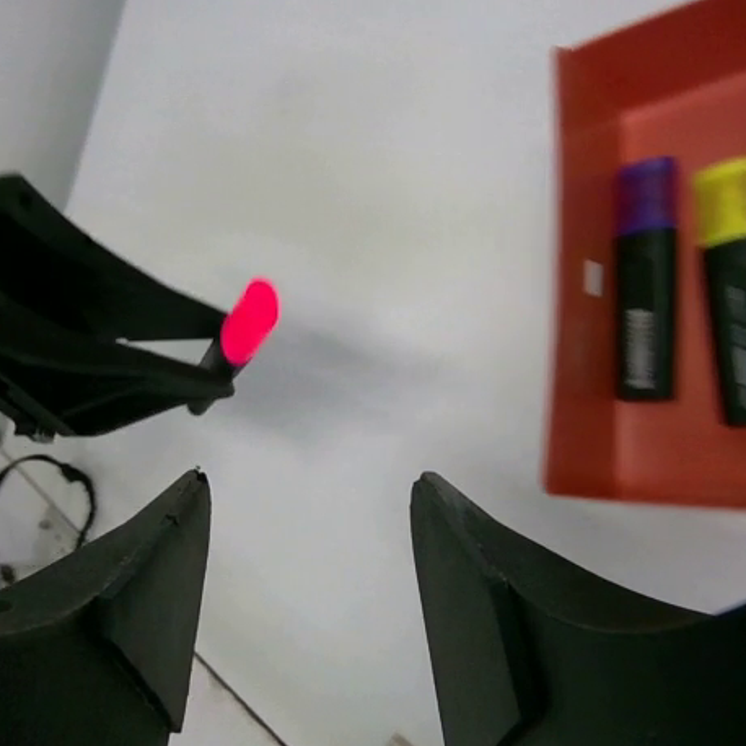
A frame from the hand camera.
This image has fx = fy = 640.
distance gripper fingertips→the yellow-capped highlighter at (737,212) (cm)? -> 21.3 cm
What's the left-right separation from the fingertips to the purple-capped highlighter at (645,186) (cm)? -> 14.4 cm to the right
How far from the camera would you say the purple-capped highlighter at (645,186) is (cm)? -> 27.4 cm
